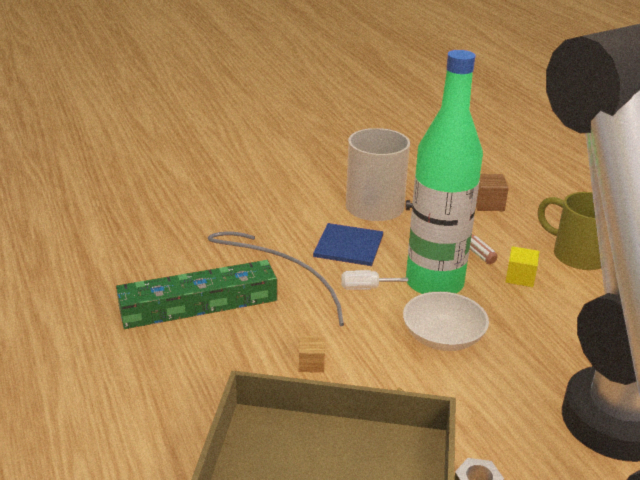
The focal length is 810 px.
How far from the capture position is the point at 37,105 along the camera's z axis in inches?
58.73

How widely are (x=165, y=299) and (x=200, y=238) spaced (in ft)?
0.620

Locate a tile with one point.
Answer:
[348, 244]

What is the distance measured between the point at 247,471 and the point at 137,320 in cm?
26.1

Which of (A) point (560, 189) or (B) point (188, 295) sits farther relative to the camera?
(A) point (560, 189)

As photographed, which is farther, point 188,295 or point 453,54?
point 188,295

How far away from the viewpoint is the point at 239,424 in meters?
0.823

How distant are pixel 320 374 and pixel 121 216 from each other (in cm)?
43.5

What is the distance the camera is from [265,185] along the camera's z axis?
125.3 cm

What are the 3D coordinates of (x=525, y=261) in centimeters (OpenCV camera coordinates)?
(25.9, 2.7, 102.6)

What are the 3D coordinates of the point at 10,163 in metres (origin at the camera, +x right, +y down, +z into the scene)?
(-0.494, -0.122, 1.297)

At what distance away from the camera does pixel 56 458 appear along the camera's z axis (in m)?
0.785

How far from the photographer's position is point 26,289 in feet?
3.327

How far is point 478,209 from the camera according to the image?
3.933 feet

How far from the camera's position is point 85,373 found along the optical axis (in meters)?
0.887

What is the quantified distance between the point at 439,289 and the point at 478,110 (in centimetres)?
60.4

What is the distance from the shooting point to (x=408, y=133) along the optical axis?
1.423m

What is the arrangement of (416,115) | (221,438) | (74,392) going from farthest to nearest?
(416,115) → (74,392) → (221,438)
